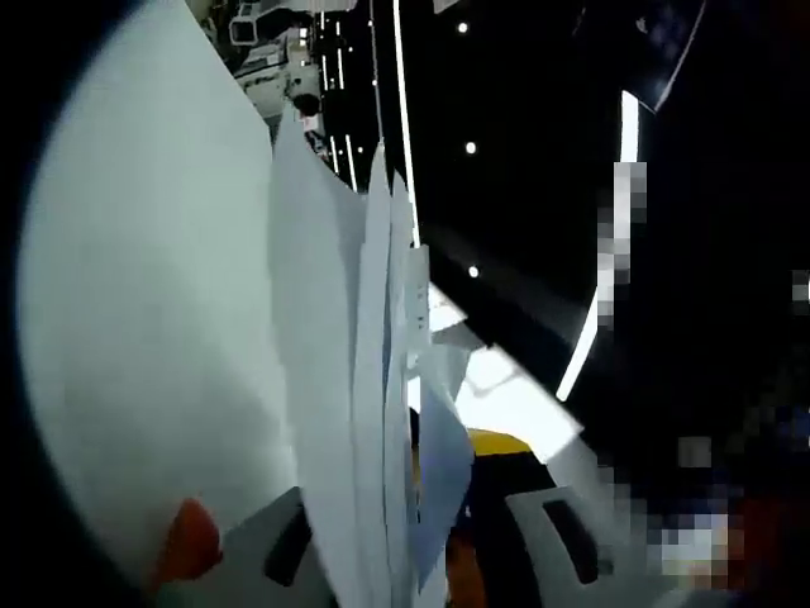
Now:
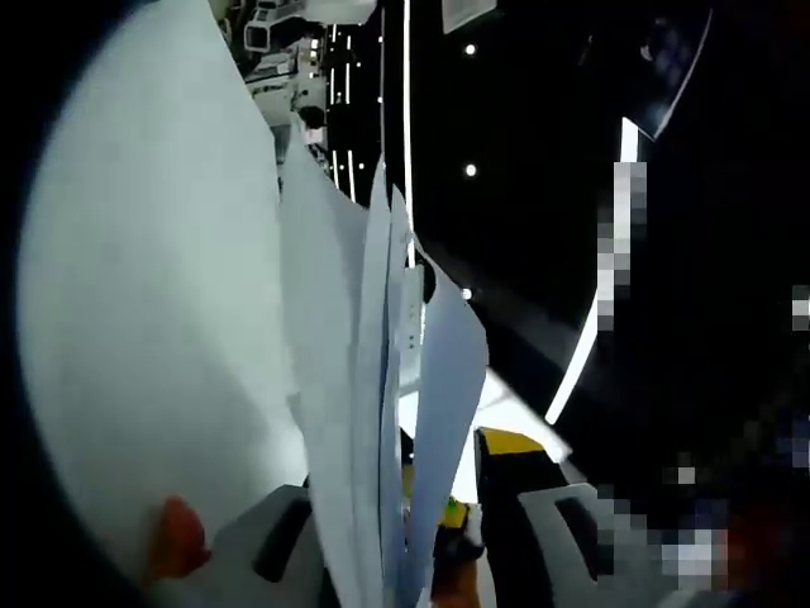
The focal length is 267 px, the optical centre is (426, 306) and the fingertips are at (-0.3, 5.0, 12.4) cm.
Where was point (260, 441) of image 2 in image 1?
[267, 441]
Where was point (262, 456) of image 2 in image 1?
[270, 456]
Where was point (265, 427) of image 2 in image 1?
[272, 426]
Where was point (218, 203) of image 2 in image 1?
[211, 198]
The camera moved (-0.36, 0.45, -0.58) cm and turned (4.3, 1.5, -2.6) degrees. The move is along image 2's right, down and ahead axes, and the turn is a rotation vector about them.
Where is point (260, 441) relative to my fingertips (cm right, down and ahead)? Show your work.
Same point in image 1: (267, 441)
Lens distortion: too large to triangulate
Estimated depth ≈ 13.8 cm
Right of the camera ≈ -11.4 cm
Down from the camera ≈ 9.2 cm
Offset = (right, down, depth) - fingertips = (-11.4, 9.2, 13.8) - (-0.3, 5.0, 12.4) = (-11.1, 4.2, 1.4) cm
If I closed now, would that point be between the fingertips? no
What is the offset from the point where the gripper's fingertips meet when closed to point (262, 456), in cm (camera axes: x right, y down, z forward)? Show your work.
Same point in image 1: (270, 456)
Lens distortion: too large to triangulate
Estimated depth ≈ 13.0 cm
Right of the camera ≈ -10.8 cm
Down from the camera ≈ 9.9 cm
Offset = (right, down, depth) - fingertips = (-10.8, 9.9, 13.0) - (-0.3, 5.0, 12.4) = (-10.5, 4.9, 0.6) cm
If I closed now, would that point be between the fingertips? no
